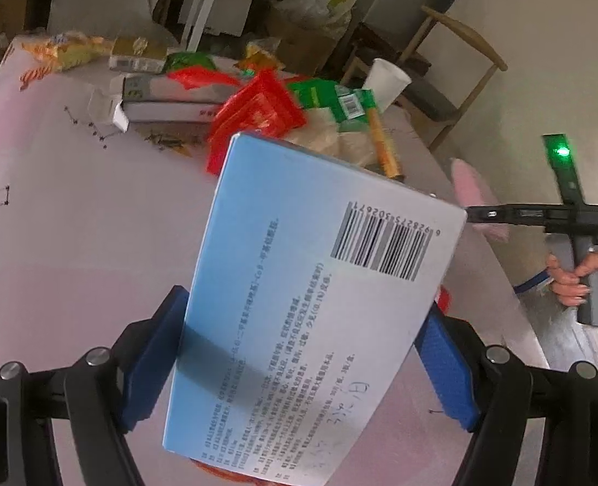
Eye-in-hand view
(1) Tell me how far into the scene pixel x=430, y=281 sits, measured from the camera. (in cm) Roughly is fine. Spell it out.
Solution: nine centimetres
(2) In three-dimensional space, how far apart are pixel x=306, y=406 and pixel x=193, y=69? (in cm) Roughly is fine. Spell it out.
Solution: thirty-one centimetres
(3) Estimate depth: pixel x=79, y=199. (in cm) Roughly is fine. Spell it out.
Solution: twenty-two centimetres
